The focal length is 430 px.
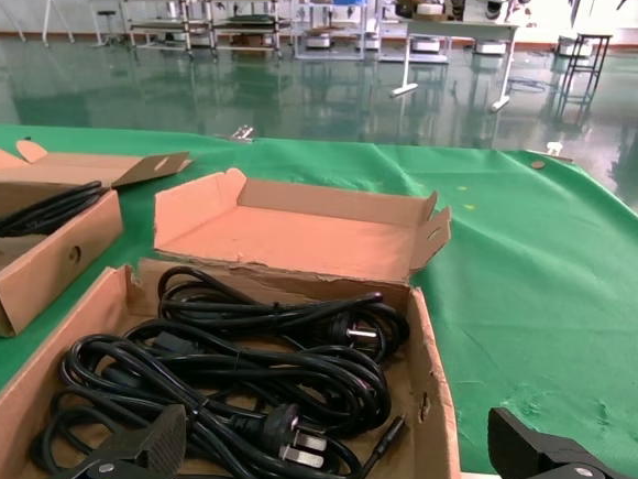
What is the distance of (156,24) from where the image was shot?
15.388 feet

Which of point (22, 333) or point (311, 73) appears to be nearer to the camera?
point (22, 333)

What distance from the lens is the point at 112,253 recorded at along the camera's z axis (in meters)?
0.447

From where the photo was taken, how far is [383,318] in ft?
1.049

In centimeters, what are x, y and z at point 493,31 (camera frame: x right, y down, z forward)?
(108.1, -129.0, 264.4)

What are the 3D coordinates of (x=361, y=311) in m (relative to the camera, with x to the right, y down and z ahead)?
(0.031, 0.053, 0.317)

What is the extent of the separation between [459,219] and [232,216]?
264 millimetres

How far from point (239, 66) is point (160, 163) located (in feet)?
13.437

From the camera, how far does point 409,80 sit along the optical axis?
147.90 inches

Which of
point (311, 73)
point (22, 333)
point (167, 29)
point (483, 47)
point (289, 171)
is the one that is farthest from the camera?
point (167, 29)

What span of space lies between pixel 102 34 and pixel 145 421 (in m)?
5.869

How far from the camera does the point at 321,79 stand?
12.528 ft

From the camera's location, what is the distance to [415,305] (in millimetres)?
319

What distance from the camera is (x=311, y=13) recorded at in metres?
4.286

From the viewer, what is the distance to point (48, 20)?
497.7 cm

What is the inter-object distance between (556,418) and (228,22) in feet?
15.911

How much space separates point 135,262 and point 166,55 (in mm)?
4902

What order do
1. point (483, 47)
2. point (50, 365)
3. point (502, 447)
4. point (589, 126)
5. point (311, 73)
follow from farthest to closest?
point (483, 47), point (311, 73), point (589, 126), point (50, 365), point (502, 447)

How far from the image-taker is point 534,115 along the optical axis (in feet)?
10.274

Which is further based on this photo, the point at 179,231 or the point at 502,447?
the point at 179,231

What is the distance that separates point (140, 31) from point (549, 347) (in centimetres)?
566.8

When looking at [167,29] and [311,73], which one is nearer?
[311,73]

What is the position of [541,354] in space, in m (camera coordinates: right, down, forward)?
(0.173, 0.089, 0.331)
